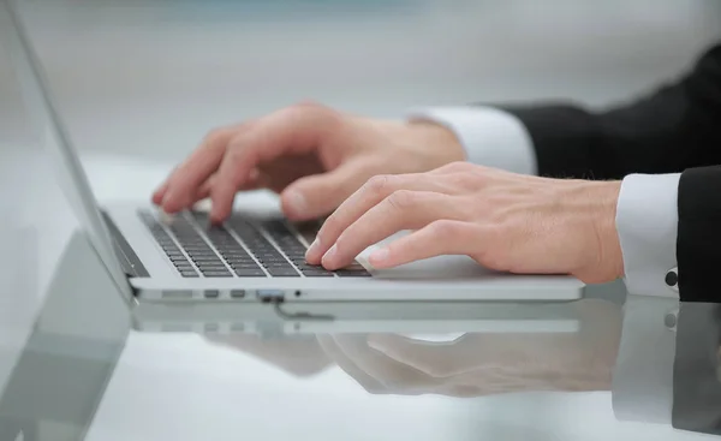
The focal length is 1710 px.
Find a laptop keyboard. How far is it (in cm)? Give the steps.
Location: (237, 249)
Endpoints: (153, 234), (369, 275)
Size in pixels = √((369 − 153)² + (275 − 234)²) = 220 px
True size ≈ 10.8 cm
Distance from the camera = focal length × true size ÷ size in pixels = 1710 × 10.8 ÷ 220 = 83.9 cm
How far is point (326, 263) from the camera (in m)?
0.787
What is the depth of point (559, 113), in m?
1.049
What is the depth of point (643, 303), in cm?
78.4
